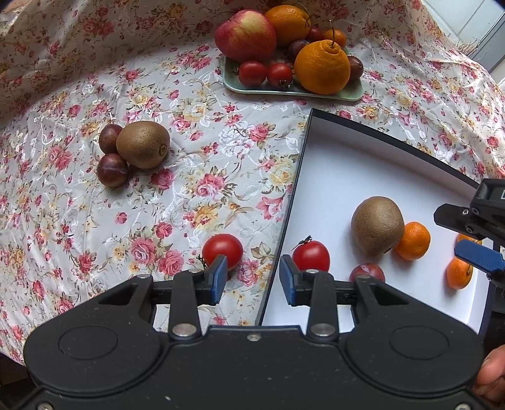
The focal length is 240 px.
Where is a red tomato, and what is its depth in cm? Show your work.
Location: (221, 244)
Endpoints: (203, 246), (242, 255)
Size in pixels = sqrt((242 - 203)^2 + (255 - 246)^2) = 40 px
True size ≈ 3.4 cm
Depth = focal length * true size / size in pixels = 240 * 3.4 / 40 = 20.4 cm
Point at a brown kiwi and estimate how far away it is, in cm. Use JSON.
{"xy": [142, 143], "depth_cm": 19.5}
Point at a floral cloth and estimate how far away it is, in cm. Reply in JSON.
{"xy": [81, 66], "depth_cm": 26.6}
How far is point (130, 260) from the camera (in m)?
0.206
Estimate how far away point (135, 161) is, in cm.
20.4
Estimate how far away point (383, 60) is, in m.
0.300
